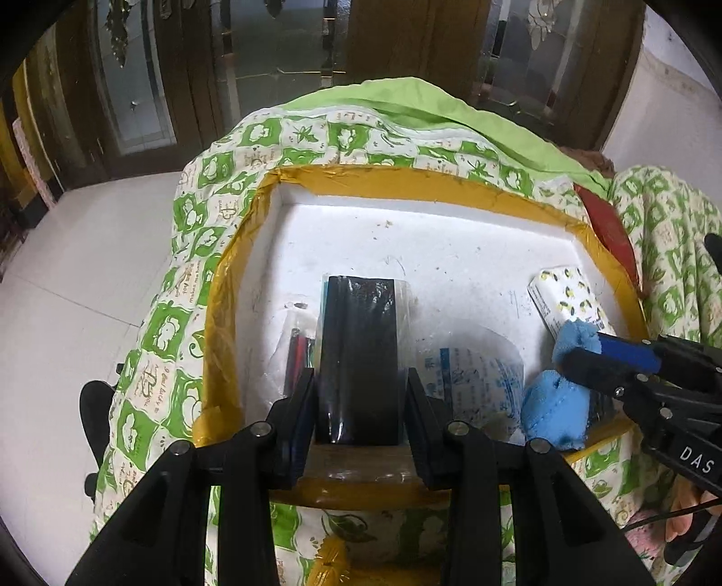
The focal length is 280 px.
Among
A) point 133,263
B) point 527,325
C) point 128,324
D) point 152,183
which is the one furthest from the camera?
point 152,183

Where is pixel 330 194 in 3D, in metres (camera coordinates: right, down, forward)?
(-0.021, -0.081, 0.195)

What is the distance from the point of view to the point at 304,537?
0.319 feet

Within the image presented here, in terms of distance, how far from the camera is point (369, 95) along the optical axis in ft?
0.849

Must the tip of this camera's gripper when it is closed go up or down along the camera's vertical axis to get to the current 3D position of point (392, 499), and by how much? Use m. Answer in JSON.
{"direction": "down", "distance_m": 0.035}

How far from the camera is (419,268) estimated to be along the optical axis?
18.5cm

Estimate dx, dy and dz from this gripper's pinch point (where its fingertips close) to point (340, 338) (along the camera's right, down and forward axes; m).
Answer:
(-0.008, -0.020, -0.013)

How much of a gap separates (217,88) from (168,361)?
3.741ft

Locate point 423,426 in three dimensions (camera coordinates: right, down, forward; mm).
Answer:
(21, 39, 81)

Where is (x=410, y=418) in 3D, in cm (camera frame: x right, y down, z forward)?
(1.9, 4.2, 9.4)

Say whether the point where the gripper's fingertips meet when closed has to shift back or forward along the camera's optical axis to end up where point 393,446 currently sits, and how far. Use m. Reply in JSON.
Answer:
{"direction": "back", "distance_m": 0.034}

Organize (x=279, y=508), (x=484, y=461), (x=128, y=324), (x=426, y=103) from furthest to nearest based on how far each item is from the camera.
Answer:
(x=128, y=324) > (x=426, y=103) > (x=279, y=508) > (x=484, y=461)

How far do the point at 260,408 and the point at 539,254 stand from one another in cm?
24.6

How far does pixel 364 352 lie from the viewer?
0.373 ft

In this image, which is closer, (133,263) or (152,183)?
(133,263)

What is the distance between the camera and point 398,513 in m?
0.107

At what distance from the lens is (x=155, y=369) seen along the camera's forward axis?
0.137 m

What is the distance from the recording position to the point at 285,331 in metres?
0.149

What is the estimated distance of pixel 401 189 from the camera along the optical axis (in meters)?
0.192

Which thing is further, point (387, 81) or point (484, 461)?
point (387, 81)

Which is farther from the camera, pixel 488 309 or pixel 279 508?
pixel 488 309

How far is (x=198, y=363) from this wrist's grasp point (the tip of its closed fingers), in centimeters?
8.9

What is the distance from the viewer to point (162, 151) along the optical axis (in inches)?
37.23

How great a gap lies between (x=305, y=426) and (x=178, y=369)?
102 millimetres

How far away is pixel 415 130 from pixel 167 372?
0.310 m

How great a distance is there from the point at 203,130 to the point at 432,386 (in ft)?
4.272

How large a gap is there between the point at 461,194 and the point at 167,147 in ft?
4.615
